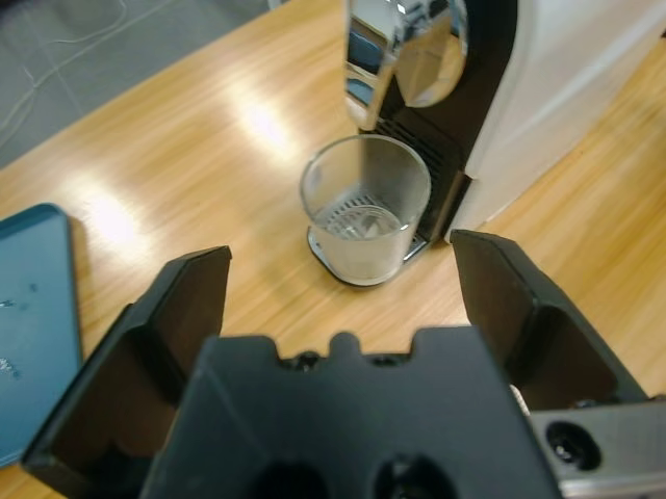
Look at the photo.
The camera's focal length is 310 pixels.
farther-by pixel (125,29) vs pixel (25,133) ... 27 cm
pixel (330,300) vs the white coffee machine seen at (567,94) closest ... the white coffee machine seen at (567,94)
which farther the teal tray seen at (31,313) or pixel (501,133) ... the teal tray seen at (31,313)
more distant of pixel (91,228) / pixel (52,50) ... pixel (52,50)
